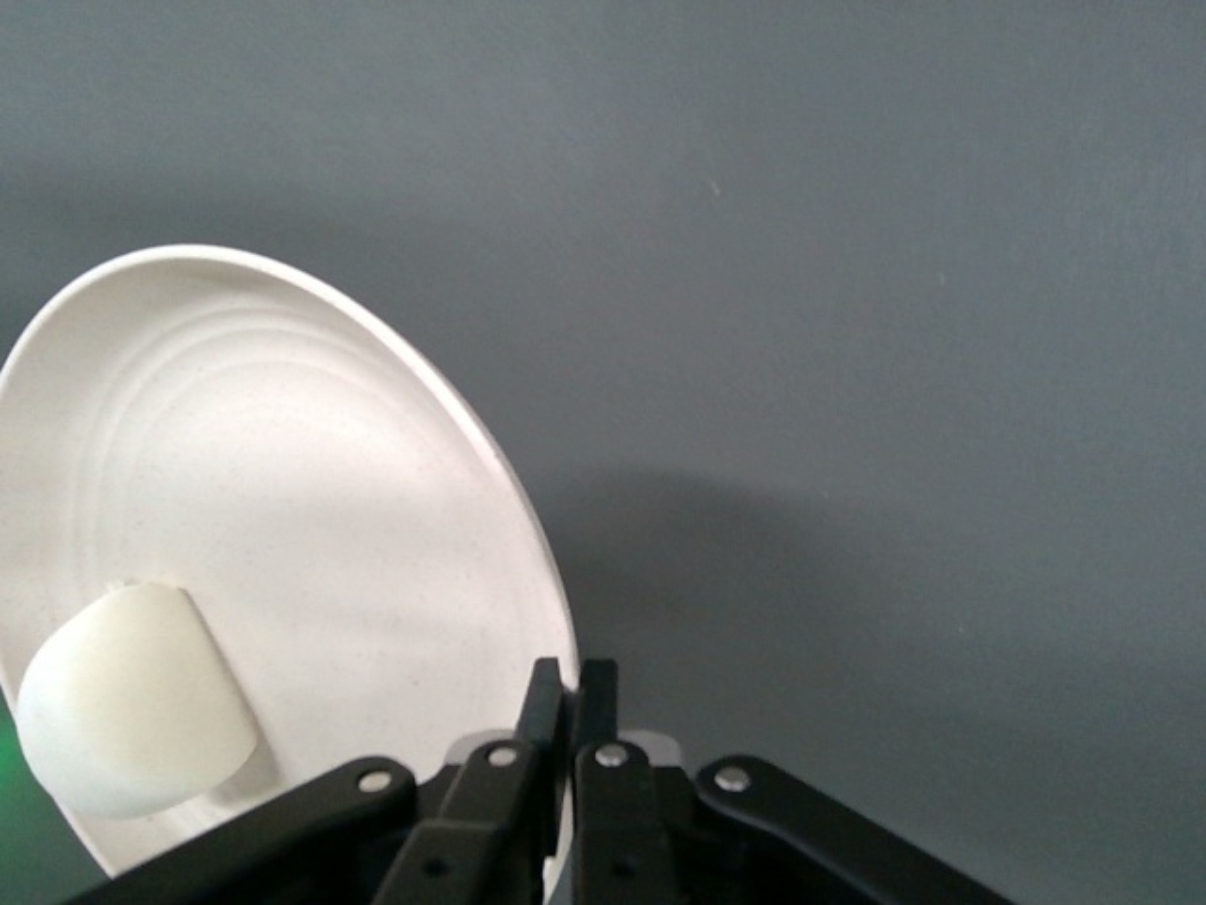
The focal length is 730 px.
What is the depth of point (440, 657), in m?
0.178
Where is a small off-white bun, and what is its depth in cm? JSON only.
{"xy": [136, 721], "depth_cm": 18.7}
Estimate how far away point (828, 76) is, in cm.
30.5
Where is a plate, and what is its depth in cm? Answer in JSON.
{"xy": [223, 434], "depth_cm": 18.2}
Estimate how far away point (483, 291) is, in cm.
35.6
